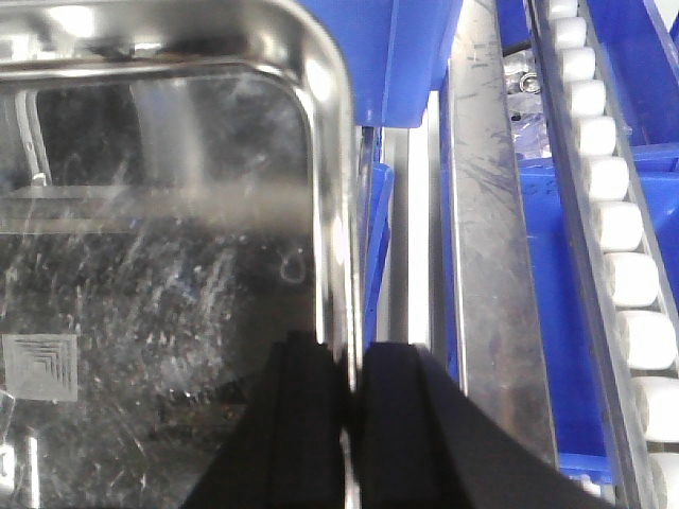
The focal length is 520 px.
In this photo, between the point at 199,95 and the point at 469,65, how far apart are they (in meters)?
0.235

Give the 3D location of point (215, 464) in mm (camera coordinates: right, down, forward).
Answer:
(-17, 32, 74)

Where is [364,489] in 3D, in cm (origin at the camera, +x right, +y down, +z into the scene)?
(0.4, 3.5, 7.3)

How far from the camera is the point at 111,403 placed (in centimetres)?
16.8

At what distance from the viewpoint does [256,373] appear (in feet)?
0.537

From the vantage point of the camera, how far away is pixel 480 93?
327mm

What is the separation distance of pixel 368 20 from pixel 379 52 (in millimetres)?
25

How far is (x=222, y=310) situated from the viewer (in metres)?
0.164

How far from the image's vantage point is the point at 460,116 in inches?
12.44

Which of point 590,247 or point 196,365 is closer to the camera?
point 196,365

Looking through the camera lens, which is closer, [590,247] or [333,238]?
[333,238]

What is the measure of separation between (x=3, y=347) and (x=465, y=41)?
0.314 metres

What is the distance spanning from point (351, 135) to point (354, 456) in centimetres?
8.3

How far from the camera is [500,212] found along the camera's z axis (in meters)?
0.275

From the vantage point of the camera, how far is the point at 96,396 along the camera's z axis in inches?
6.64

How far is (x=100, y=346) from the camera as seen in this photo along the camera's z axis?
6.68 inches

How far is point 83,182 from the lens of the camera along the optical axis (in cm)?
17.1

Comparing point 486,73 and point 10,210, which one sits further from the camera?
point 486,73

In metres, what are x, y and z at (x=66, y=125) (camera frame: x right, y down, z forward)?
(-0.087, -0.036, 0.168)

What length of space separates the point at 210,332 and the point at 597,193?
0.828ft

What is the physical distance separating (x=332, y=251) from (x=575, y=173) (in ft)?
0.777
